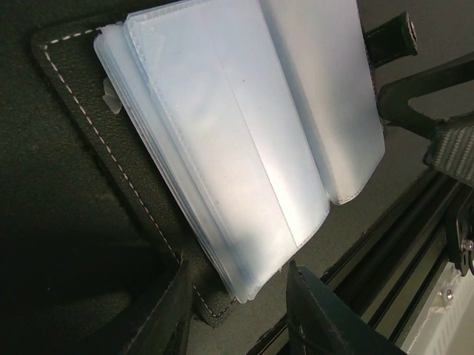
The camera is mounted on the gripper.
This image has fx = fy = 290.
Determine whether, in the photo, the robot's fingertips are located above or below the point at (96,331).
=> Above
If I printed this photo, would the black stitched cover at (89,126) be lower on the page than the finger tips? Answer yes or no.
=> No
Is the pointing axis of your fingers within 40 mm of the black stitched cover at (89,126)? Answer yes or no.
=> No
